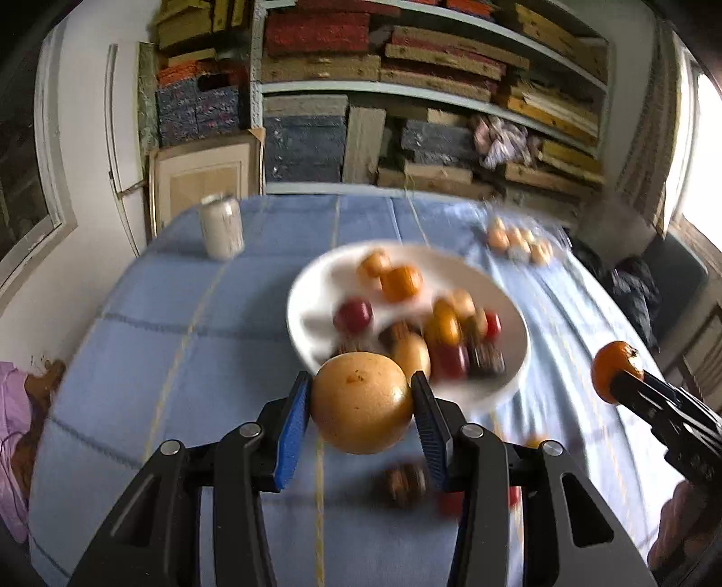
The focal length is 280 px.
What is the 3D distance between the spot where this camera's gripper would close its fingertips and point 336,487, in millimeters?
110

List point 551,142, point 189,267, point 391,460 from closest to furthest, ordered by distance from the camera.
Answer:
point 391,460, point 189,267, point 551,142

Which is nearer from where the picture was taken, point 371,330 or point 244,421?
point 244,421

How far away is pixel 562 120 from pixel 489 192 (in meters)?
0.618

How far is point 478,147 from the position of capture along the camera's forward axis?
1.070 meters

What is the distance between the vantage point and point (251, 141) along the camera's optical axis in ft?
3.291

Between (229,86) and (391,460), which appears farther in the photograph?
(229,86)

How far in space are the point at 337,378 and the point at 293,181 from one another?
4.440ft

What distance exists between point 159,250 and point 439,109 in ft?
4.390

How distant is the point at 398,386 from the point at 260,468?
60 millimetres

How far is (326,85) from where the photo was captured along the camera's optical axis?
916 millimetres

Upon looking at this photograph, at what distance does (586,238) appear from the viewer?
127.1 cm

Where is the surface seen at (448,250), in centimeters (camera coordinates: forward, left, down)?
(43.9, -14.3, -9.5)

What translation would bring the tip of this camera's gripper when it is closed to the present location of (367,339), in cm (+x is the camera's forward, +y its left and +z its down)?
(14.7, -0.5, -0.3)

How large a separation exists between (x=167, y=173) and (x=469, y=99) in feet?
4.879

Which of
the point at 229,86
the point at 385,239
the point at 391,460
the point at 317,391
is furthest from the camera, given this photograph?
the point at 229,86

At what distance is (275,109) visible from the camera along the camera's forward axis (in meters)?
0.994

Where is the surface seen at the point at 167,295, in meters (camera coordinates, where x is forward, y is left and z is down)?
(0.306, 0.262, -0.016)

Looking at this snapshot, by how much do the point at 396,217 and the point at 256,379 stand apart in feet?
1.329

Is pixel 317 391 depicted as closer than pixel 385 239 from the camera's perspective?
Yes

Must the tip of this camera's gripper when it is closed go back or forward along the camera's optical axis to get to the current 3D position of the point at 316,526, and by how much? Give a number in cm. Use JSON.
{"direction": "forward", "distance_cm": 1.9}

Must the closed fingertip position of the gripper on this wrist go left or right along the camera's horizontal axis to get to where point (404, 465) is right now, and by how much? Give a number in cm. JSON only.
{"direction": "right", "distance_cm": 3.0}

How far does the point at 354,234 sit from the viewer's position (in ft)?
1.497

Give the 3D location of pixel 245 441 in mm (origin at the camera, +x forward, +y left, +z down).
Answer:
(70, 35, 39)

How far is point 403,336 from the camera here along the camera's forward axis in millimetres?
236

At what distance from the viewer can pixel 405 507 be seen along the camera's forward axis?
16.5cm

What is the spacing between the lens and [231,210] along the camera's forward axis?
345 mm
